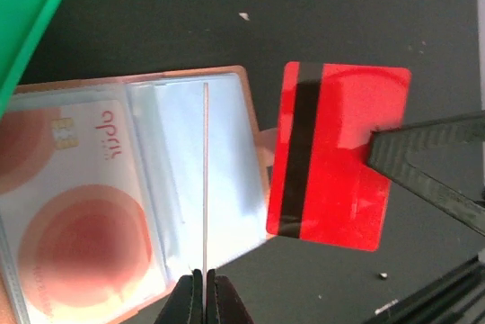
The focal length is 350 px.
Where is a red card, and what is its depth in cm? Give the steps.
Pixel: (328, 199)
Edge pixels: (322, 242), (349, 64)
Size in pixels = √((349 − 322)² + (242 − 64)²) = 180 px
Physical size ≈ 8.4 cm
Depth = focal length × physical size / size in pixels = 350 × 8.4 / 180 = 16.3 cm
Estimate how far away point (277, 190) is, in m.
0.173
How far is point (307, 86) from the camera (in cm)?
16.2
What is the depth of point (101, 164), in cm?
14.2
